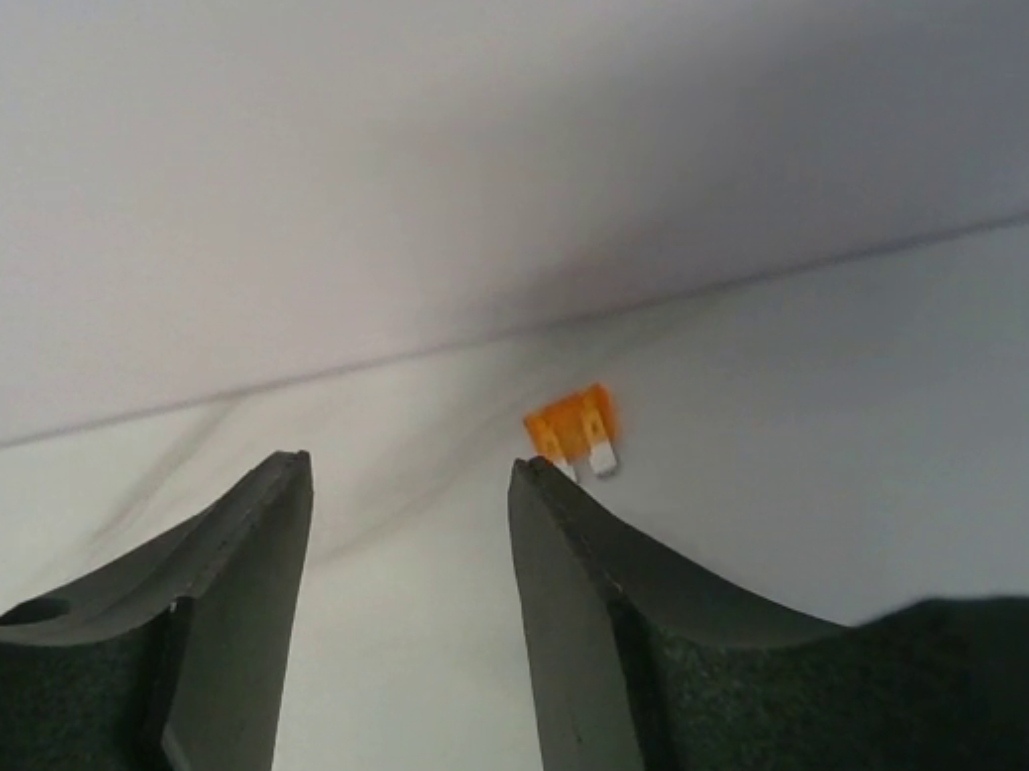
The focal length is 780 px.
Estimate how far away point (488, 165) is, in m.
0.14
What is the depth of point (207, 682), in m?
0.08
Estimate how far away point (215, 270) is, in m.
0.19
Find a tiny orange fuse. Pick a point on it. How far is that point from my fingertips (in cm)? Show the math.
Where the fingertips would meet: pixel (394, 472), depth ≈ 14.9 cm
Tiny orange fuse: pixel (570, 431), depth ≈ 16.9 cm
Ahead = object depth - fingertip depth = 16.9 - 14.9 = 2.0 cm
Right of the fingertips ≈ 3.7 cm
Down from the fingertips ≈ -0.6 cm
Straight-line distance = sqrt(ahead^2 + right^2 + down^2) = sqrt(2.0^2 + 3.7^2 + (-0.6)^2) = 4.2 cm
